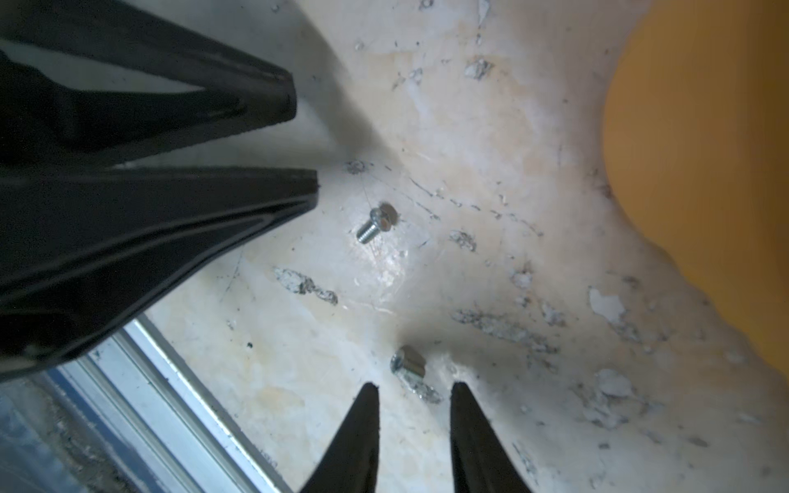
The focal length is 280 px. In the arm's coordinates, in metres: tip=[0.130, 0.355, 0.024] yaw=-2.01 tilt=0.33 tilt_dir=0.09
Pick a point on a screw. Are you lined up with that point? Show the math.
Screw: at (379, 223)
Going straight down, the gripper lands at: (407, 372)
Gap right in the picture ~ -0.010 m
Gap up in the picture ~ 0.056 m
Picture right, in the arm's axes = (cos(yaw), sin(yaw)) = (cos(-2.01), sin(-2.01)) = (-0.425, -0.905)
Picture up, in the arm's axes = (-sin(yaw), cos(yaw)) = (0.905, -0.425)
Move = gap right * picture right + gap up * picture up = -0.010 * (-0.425, -0.905) + 0.056 * (0.905, -0.425) = (0.055, -0.015) m
New position = tip + move = (0.130, 0.355) + (0.055, -0.015) = (0.185, 0.340) m
Length of the move = sqrt(0.055**2 + (-0.015)**2) = 0.057 m
Lined up (within 0.02 m)? 0.057 >= 0.02, so no
